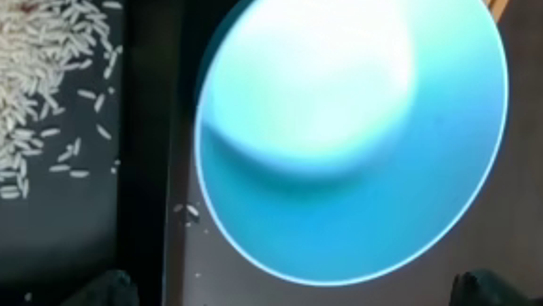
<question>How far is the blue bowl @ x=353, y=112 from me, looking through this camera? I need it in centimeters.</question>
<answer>~25.4 centimeters</answer>
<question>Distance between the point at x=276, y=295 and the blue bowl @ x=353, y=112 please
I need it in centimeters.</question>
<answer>~8.9 centimeters</answer>
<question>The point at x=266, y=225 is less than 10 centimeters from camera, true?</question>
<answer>no</answer>
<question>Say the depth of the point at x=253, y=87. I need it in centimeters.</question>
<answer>~23.5 centimeters</answer>
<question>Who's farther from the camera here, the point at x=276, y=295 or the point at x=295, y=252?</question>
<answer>the point at x=276, y=295</answer>
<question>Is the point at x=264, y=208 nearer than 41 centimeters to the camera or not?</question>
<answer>yes</answer>
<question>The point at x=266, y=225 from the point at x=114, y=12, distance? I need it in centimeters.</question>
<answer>~9.5 centimeters</answer>
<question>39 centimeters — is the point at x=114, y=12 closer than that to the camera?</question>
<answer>yes</answer>
